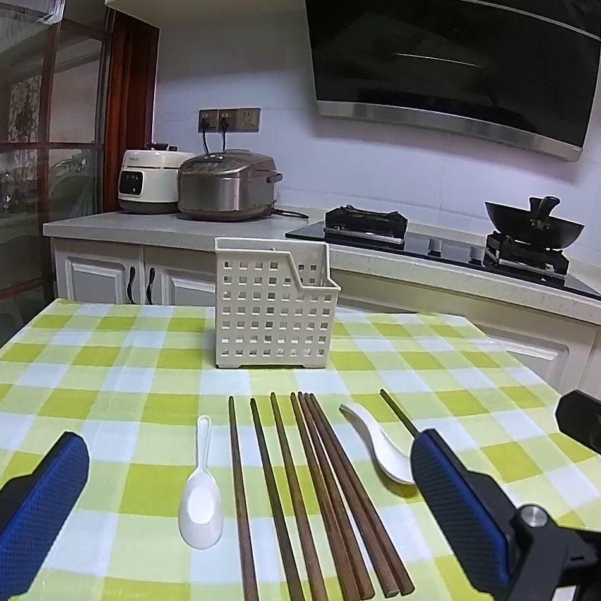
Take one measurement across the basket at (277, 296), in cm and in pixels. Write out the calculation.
True size ≈ 14.1 cm
Edge pixels: (215, 302), (336, 302)
Size in pixels = 336 - 215 = 121 px
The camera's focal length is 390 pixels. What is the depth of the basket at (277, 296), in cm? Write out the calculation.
Depth = focal length × true size / size in pixels = 390 × 14.1 / 121 = 45.4 cm
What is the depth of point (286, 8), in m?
1.07
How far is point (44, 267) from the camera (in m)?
1.31
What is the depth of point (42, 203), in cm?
122.7
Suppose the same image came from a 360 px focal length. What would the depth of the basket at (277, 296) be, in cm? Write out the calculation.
Depth = focal length × true size / size in pixels = 360 × 14.1 / 121 = 42.0 cm
